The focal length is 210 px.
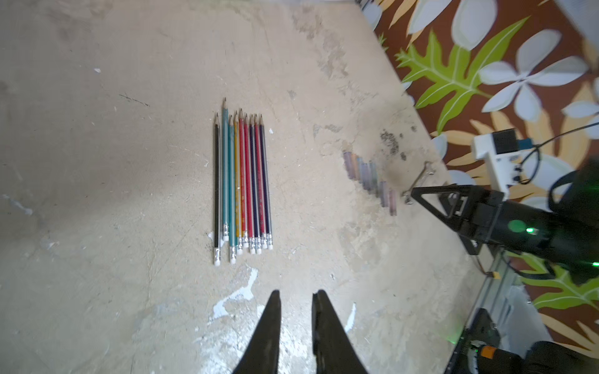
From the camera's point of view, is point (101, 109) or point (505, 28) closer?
point (101, 109)

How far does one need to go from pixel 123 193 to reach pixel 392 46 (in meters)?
0.691

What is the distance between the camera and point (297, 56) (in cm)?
39.5

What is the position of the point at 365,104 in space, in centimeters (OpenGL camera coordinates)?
(14.5, 16.2, -45.1)

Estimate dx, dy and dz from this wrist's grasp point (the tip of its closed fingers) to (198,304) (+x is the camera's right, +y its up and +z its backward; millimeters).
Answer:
(-109, -72, -134)

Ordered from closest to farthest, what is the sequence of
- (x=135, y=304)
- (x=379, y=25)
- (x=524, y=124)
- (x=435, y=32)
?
(x=135, y=304), (x=524, y=124), (x=435, y=32), (x=379, y=25)

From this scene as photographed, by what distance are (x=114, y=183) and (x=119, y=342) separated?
14.5cm

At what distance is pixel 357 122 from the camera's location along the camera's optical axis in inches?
16.66

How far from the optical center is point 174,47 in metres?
0.292

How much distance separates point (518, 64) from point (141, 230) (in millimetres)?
697

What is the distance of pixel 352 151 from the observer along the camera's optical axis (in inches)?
15.59

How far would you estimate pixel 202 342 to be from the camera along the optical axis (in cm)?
22.2

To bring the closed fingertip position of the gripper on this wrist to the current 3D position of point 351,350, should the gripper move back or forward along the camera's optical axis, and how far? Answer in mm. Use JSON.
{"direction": "back", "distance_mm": 31}

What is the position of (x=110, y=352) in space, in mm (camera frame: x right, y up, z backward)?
(-170, -143, -191)

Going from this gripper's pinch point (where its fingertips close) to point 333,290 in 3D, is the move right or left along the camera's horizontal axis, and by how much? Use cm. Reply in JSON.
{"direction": "right", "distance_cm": 5.1}

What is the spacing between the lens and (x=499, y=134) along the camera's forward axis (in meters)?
0.288

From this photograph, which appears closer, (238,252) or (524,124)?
(238,252)

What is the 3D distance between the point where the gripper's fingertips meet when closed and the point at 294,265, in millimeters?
201

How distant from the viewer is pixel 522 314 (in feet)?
1.685

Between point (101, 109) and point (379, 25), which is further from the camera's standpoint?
point (379, 25)

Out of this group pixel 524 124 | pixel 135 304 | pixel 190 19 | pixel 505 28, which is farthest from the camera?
pixel 524 124

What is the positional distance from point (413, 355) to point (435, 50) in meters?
0.618

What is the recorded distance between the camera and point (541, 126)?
427 mm

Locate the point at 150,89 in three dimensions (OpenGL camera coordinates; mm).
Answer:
(-185, 112, -263)

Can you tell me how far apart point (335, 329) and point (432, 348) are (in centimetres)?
42.8

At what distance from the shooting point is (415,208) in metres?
0.438

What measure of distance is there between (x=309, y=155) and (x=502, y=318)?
0.569 metres
